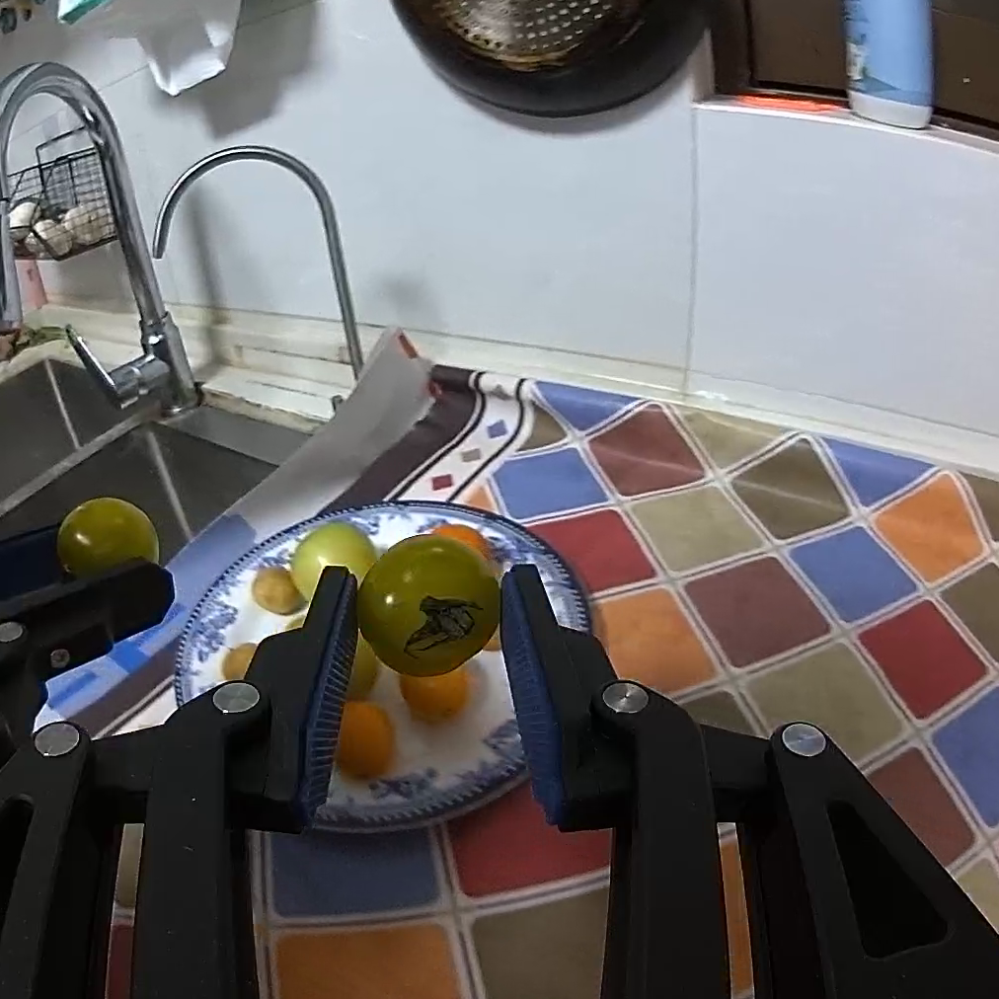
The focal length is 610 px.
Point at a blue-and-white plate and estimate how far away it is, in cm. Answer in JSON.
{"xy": [449, 766], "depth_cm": 23.3}
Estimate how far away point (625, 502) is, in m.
0.388
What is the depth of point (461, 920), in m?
0.176
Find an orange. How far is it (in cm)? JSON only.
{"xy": [367, 739], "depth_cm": 23.3}
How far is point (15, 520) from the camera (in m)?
0.481
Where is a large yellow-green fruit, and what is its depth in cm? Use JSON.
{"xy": [432, 596], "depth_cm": 11.6}
